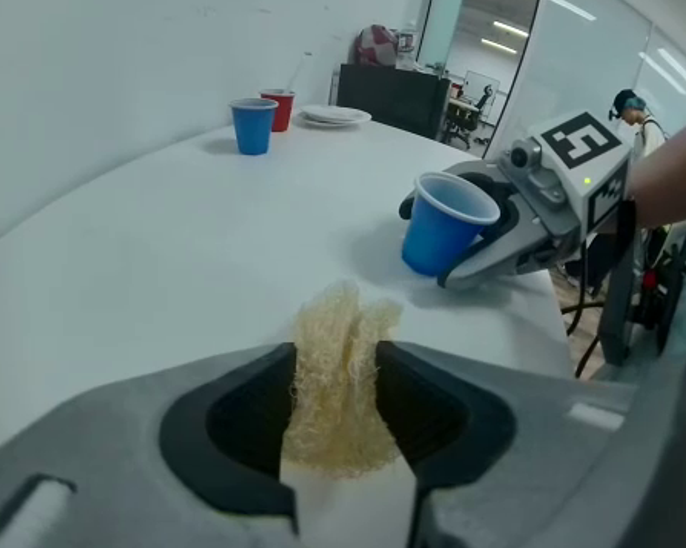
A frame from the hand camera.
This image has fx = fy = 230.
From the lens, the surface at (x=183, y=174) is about 10.0in away.
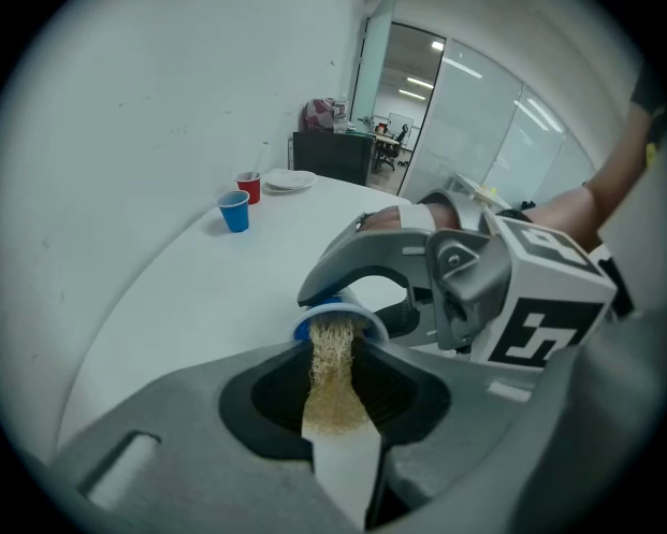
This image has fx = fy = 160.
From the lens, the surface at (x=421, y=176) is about 77.7in away.
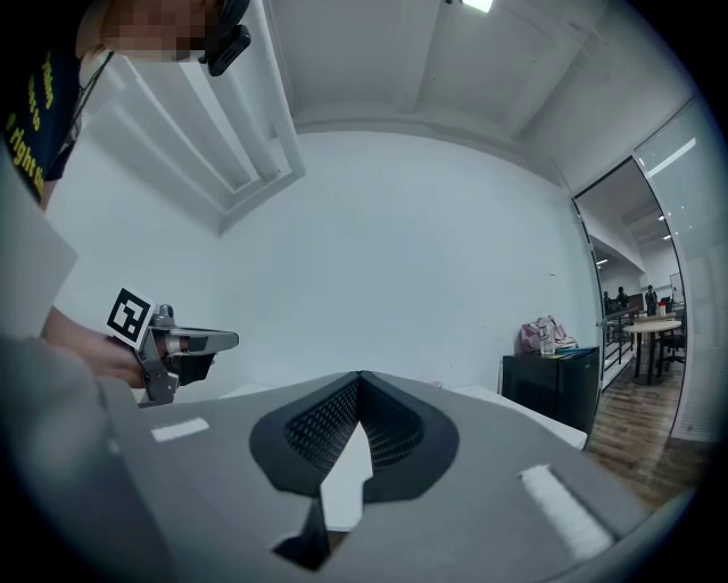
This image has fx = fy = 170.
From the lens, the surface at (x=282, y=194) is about 37.7in away.
